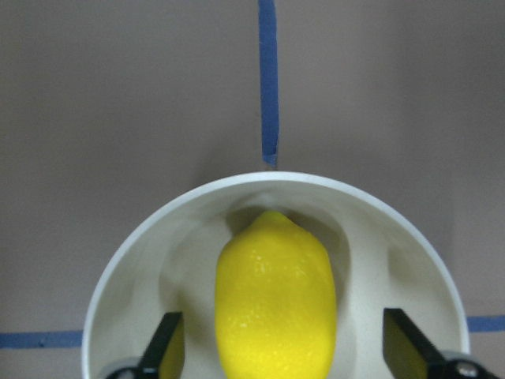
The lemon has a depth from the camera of 6 inches.
